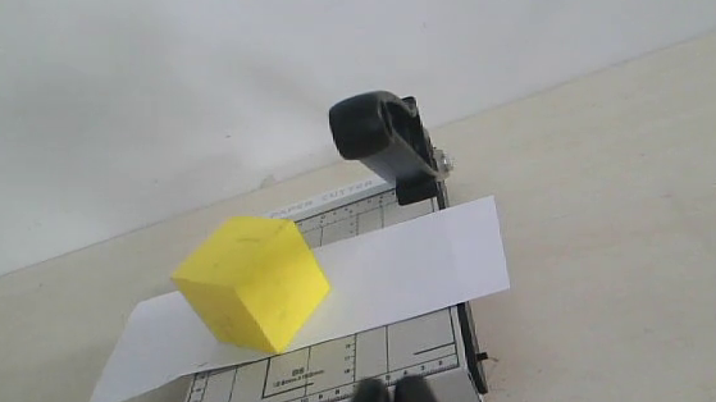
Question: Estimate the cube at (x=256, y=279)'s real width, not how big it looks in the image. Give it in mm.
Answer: 86 millimetres.

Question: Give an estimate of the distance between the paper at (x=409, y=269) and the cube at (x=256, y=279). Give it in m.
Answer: 0.099 metres.

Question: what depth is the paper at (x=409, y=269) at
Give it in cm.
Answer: 40.7 centimetres.

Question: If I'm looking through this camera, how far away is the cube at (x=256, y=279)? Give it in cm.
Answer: 36.4 centimetres.

